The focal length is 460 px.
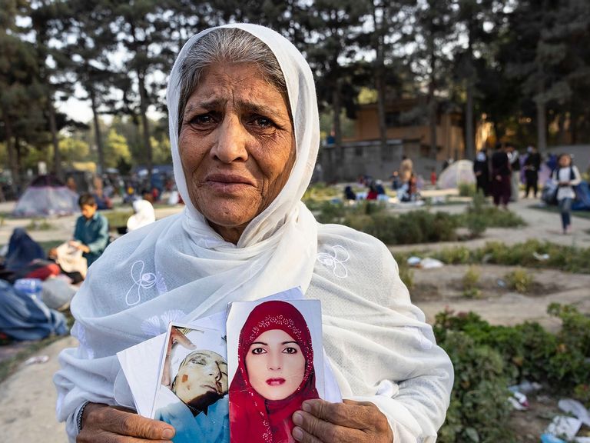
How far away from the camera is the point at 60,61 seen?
29.3 metres

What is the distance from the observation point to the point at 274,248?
1424mm

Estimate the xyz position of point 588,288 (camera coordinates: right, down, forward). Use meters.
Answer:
(3.88, 0.88, 6.43)

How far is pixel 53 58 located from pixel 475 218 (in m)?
28.8

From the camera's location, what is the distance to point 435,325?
13.5 ft

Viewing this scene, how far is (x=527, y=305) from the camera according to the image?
19.1 feet

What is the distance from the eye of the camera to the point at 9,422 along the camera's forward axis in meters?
3.60

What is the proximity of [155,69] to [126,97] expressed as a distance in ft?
14.8

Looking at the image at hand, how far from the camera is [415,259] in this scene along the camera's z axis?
321 inches

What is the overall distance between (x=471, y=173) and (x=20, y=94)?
27253mm

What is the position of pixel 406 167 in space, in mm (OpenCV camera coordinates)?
(4471, -2181, 18969)

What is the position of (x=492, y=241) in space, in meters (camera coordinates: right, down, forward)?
(3.82, 0.38, 9.26)

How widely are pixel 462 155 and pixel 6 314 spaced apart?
4503 centimetres

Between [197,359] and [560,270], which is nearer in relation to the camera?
[197,359]

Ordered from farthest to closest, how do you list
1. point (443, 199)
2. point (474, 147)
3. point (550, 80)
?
point (474, 147), point (550, 80), point (443, 199)

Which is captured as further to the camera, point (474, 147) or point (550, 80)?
point (474, 147)

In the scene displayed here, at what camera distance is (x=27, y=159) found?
47.2m

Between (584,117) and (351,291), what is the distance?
4179 cm

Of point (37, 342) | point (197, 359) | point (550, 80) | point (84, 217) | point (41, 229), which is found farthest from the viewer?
point (550, 80)

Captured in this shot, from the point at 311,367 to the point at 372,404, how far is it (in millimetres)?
243

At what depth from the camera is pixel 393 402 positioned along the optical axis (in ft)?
4.39

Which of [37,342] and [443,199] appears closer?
[37,342]

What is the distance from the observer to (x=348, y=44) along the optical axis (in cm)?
3339
